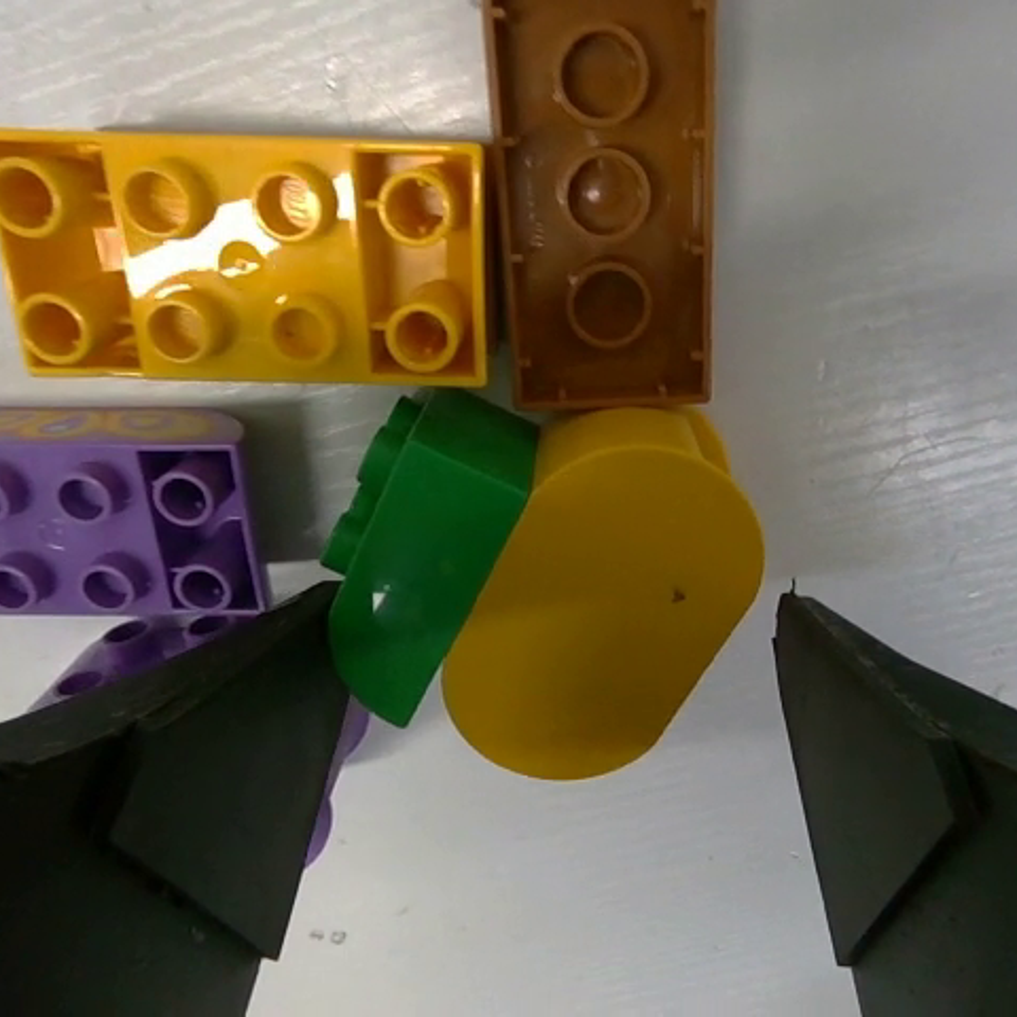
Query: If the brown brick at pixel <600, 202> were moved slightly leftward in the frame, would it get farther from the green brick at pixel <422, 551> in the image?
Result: No.
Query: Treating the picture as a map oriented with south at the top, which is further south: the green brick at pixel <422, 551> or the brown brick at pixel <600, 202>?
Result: The brown brick.
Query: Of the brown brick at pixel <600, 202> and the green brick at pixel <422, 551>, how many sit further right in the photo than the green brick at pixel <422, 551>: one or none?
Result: One.
